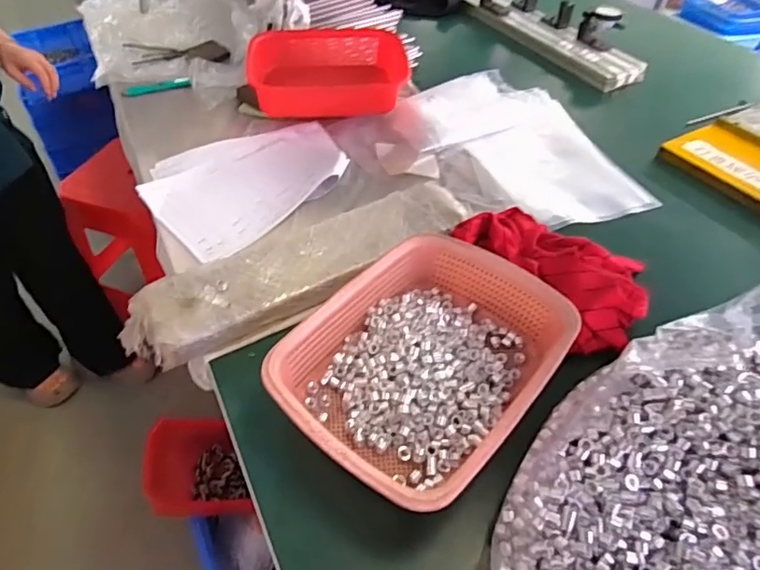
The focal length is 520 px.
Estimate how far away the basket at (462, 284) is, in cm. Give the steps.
Opposite edges: (501, 257), (333, 461)
Actual size parallel to the image plane: about 27.8 cm
Apparent size = sqrt((501 - 333)^2 + (461 - 257)^2) = 264 px
Depth = focal length * actual size / apparent size = 520 * 27.8 / 264 = 54.8 cm
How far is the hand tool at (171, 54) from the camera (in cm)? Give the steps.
Opposite edges: (127, 48), (228, 49)
Actual size parallel to the image plane: about 22.5 cm
Apparent size = sqrt((228 - 127)^2 + (49 - 48)^2) = 101 px
Depth = focal length * actual size / apparent size = 520 * 22.5 / 101 = 115.8 cm
